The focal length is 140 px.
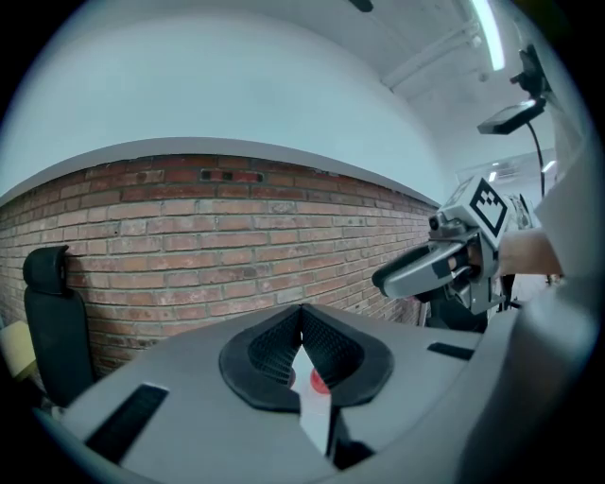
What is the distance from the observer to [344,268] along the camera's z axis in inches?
26.88

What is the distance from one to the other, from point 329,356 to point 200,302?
1.658 feet

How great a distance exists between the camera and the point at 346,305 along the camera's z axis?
0.682 metres

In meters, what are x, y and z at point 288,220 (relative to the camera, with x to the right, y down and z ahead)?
(-0.048, -0.075, 0.562)

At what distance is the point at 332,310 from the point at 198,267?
48.0 centimetres

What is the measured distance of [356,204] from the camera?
74.6cm

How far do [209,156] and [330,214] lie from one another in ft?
1.828

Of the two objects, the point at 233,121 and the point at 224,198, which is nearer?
the point at 233,121

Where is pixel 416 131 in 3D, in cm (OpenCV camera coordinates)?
(142.3, -132.9, 121.1)

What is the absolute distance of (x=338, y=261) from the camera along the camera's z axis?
2.193 feet

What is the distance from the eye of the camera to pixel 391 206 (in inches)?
36.69

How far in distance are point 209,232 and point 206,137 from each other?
29.2cm

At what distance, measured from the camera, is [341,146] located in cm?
52.9

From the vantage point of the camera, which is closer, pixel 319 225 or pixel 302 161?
pixel 302 161

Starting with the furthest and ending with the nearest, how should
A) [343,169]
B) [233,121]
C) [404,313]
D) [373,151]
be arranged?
[404,313], [373,151], [343,169], [233,121]

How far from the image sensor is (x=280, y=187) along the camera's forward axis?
1.801 ft

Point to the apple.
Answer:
(319, 382)

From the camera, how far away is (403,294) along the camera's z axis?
12.0cm
